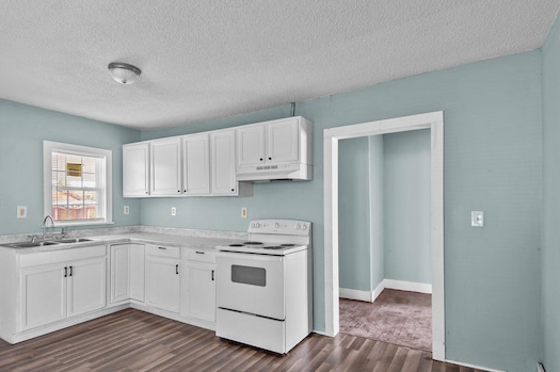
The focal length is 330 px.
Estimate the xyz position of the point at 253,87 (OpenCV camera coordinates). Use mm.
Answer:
(-269, -959, 3309)

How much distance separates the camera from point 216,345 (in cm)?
313

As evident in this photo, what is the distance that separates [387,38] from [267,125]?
1501mm

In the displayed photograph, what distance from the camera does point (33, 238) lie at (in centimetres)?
364

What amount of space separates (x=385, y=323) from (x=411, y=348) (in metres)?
0.65

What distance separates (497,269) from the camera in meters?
2.71

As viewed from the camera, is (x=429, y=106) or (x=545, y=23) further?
(x=429, y=106)

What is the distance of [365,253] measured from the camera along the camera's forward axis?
187 inches

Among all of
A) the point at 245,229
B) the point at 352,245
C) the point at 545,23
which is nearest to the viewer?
the point at 545,23

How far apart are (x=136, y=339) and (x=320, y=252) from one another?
2.08m

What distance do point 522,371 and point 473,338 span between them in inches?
14.2

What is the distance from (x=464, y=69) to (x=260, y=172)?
2029 millimetres

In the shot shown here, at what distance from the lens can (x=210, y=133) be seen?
3.99 metres

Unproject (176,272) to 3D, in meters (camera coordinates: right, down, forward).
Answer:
(-1.21, 1.01, 3.78)

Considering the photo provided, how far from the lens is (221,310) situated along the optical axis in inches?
129

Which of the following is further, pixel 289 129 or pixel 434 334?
pixel 289 129

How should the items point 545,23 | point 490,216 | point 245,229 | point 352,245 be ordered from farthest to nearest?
point 352,245, point 245,229, point 490,216, point 545,23

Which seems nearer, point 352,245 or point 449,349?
point 449,349

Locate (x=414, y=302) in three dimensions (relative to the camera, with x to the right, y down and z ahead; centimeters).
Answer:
(183, 160, 463)

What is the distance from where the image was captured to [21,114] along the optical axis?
12.0ft

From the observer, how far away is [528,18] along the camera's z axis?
2237 millimetres

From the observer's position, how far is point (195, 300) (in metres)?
3.62

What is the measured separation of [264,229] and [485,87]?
2.45 m
